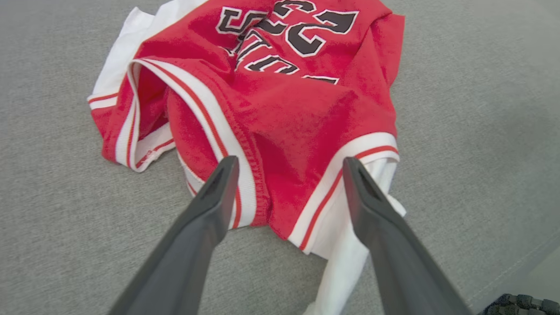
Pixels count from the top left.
Is the spot at <497, 212> farther from the camera than the spot at <344, 91>?
Answer:
Yep
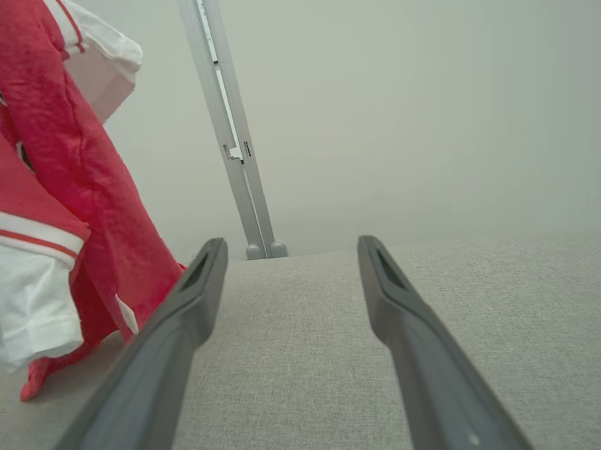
Is the spot at <564, 102> farther from the camera than the spot at <548, 326>?
Answer:
Yep
